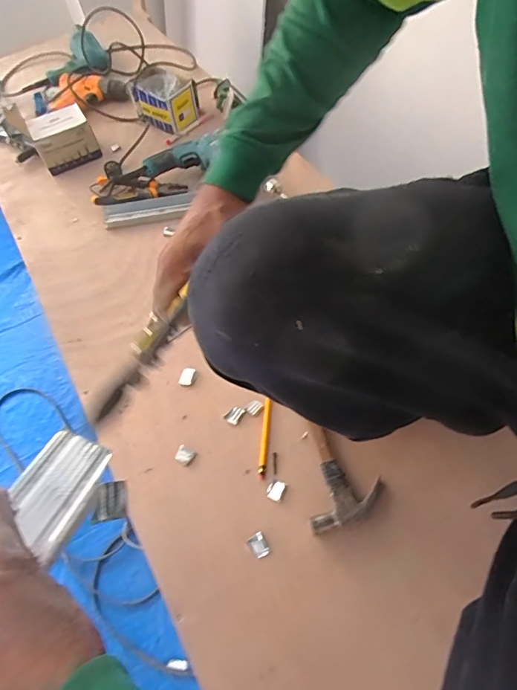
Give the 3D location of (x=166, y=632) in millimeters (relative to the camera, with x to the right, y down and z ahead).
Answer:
(-227, 705, 1088)

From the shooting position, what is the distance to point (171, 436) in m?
0.642

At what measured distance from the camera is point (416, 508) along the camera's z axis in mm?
557

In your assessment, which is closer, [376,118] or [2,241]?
[376,118]

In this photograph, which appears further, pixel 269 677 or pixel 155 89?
pixel 155 89

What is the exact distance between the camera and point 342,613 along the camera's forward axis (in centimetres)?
50.4

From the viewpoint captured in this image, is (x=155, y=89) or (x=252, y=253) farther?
(x=155, y=89)

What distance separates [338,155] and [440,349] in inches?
11.53

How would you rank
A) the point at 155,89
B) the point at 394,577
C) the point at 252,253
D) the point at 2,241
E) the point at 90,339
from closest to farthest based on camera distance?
the point at 252,253 < the point at 394,577 < the point at 90,339 < the point at 155,89 < the point at 2,241

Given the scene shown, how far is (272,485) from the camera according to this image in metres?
0.590

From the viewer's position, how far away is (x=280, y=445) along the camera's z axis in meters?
0.613

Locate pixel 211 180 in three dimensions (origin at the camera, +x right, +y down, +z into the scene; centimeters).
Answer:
(-4.4, -15.4, 41.4)

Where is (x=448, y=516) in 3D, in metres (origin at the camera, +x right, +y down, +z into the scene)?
(0.233, 0.210, 0.543)

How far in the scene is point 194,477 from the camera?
0.609 metres

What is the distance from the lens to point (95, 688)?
19.9 cm

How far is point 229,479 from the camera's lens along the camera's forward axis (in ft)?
1.980

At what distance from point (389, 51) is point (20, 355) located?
1513mm

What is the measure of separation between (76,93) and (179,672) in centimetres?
139.7

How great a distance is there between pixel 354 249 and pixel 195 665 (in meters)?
0.490

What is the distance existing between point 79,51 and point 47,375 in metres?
0.971

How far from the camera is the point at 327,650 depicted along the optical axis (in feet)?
1.590

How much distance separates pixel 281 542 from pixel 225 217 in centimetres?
39.7

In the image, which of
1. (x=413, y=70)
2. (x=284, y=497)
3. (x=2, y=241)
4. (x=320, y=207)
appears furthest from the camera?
(x=2, y=241)
